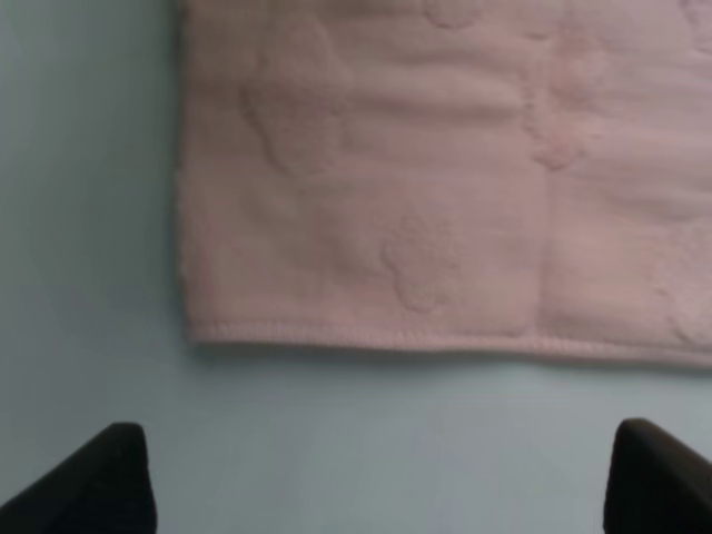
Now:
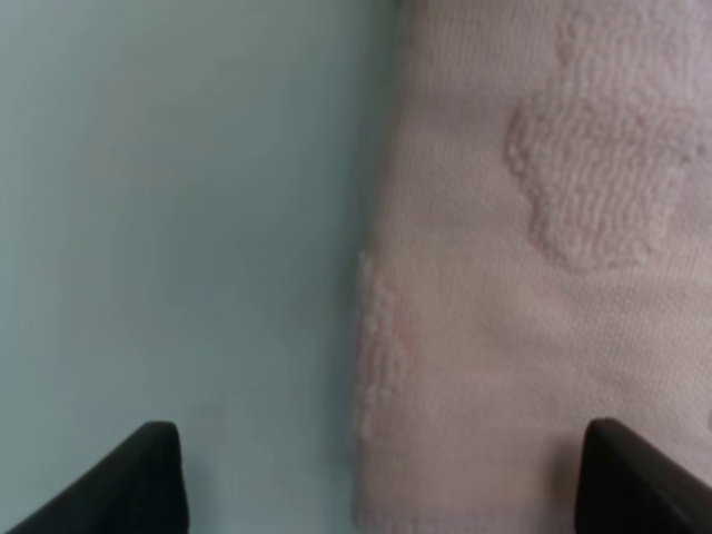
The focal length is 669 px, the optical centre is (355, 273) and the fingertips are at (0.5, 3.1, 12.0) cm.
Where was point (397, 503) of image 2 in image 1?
[204, 314]
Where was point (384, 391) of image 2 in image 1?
[192, 245]
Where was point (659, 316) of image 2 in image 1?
[341, 199]
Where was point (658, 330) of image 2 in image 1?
[341, 207]
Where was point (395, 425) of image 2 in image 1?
[199, 264]
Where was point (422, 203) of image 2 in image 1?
[202, 141]
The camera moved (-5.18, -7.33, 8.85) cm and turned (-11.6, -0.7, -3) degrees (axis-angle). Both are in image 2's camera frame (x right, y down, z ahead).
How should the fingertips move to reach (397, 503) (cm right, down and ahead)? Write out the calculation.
Same point in image 1: (204, 314)
Lens distortion: small
With the camera's turn undone = (204, 314) rotated by (11.6, 0.7, 3) degrees = (213, 170)
Parallax in y = 170 - 503 = -333 px
Pixels from centre = 170 - 273 = -103 px
Depth = (focal length * move down - pixels from centre * move ahead) / parallax = (669 * (-7.33) - (-103) * 8.85) / (-333) = (-4903.77 - (-911.55)) / (-333) = -3992.22 / (-333) = 12.0 cm
Right of the camera = (x - centre x) * depth / focal length = (397 - 355) * 12.0 / 669 = 0.8 cm
Down from the camera = (y - centre y) * depth / focal length = (503 - 273) * 12.0 / 669 = 4.1 cm
From the fingertips = (right, down, depth) - fingertips = (0.8, 4.1, 12.0) - (0.5, 3.1, 12.0) = (0.3, 1.0, 0.0) cm
If I closed now, would that point be between the fingertips? yes
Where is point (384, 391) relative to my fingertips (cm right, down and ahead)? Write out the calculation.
Same point in image 1: (192, 245)
Lens distortion: small
With the camera's turn undone = (192, 245) rotated by (11.6, 0.7, 3) degrees = (201, 98)
Parallax in y = 98 - 391 = -293 px
Pixels from centre = 98 - 273 = -175 px
Depth = (focal length * move down - pixels from centre * move ahead) / parallax = (669 * (-7.33) - (-175) * 8.85) / (-293) = (-4903.77 - (-1548.75)) / (-293) = -3355.02 / (-293) = 11.5 cm
Right of the camera = (x - centre x) * depth / focal length = (384 - 355) * 11.5 / 669 = 0.5 cm
Down from the camera = (y - centre y) * depth / focal length = (391 - 273) * 11.5 / 669 = 2.0 cm
From the fingertips = (right, down, depth) - fingertips = (0.5, 2.0, 11.5) - (0.5, 3.1, 12.0) = (0.0, -1.1, -0.5) cm
If I closed now, would that point be between the fingertips? maybe
